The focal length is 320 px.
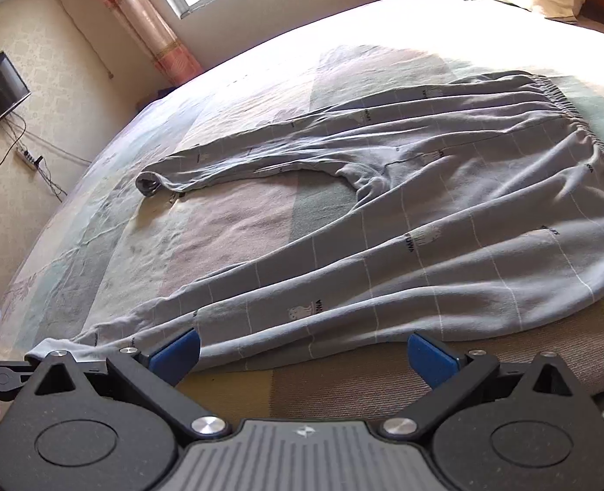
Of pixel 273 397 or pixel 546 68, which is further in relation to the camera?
pixel 546 68

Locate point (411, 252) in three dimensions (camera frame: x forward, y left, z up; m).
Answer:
(0.230, -0.081, -0.005)

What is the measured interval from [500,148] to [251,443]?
1.022ft

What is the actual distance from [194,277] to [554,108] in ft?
1.428

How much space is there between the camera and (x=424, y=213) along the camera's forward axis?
258 millimetres

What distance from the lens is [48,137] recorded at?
62.53 inches

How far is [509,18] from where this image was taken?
1.610 feet

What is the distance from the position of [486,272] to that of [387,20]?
900 mm

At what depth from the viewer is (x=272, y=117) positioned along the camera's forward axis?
1.846 feet

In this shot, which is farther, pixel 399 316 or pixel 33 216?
pixel 33 216

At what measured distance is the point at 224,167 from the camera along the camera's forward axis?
18.26 inches

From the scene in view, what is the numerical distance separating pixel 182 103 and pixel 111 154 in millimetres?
373

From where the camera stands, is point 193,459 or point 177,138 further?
point 177,138

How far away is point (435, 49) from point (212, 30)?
94.36 inches

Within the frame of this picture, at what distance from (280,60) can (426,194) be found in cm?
80.6

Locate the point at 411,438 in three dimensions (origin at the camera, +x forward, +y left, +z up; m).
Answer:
(0.054, -0.022, -0.038)

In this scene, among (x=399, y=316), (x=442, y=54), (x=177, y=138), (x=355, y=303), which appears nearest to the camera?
(x=399, y=316)

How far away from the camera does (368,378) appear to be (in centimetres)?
19.6

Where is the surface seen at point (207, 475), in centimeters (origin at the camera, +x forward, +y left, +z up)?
(4.2, 1.6, -3.8)

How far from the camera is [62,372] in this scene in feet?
0.228

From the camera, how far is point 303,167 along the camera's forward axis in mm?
370

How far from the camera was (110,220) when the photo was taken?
60.7 cm

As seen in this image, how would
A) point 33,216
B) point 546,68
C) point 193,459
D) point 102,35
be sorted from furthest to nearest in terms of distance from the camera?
point 102,35 → point 33,216 → point 546,68 → point 193,459
